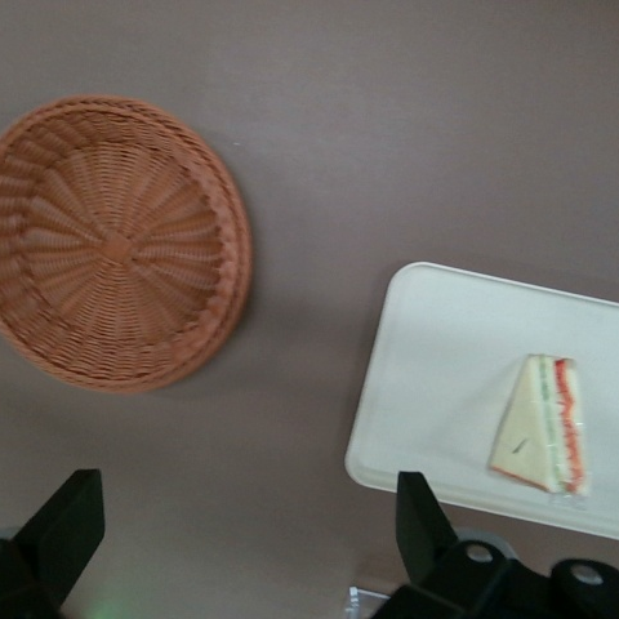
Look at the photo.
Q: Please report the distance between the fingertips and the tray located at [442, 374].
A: 43.0 cm
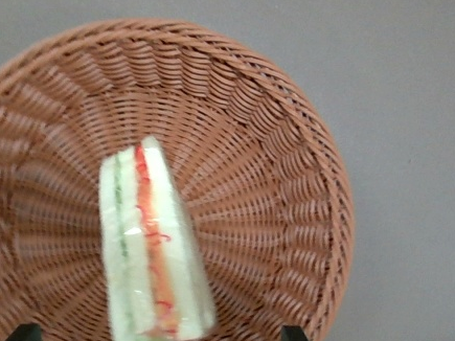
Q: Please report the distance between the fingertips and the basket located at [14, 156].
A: 20.8 cm
